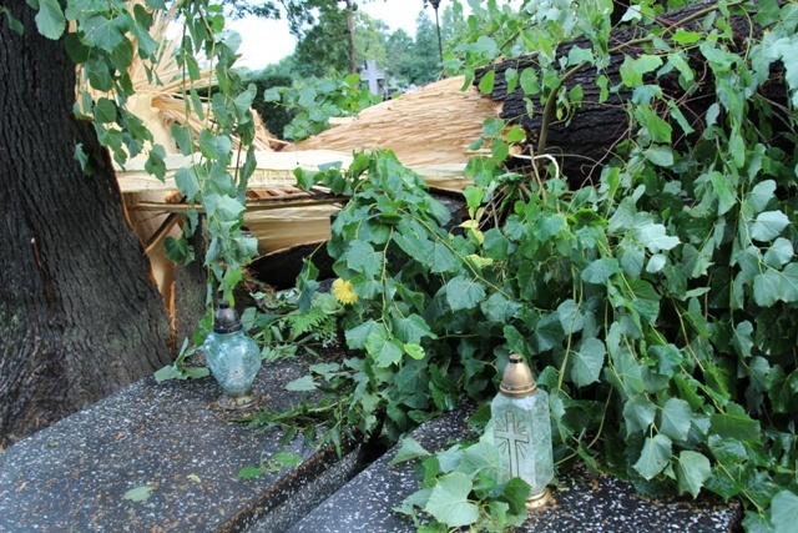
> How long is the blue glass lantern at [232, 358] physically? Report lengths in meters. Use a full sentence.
A ruler laid along the blue glass lantern at [232, 358] would read about 0.25 meters.
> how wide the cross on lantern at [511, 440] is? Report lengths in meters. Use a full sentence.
The true width of the cross on lantern at [511, 440] is 0.06 meters.
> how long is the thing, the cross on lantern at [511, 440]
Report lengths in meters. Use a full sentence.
The estimate for the length of the cross on lantern at [511, 440] is 0.12 meters.
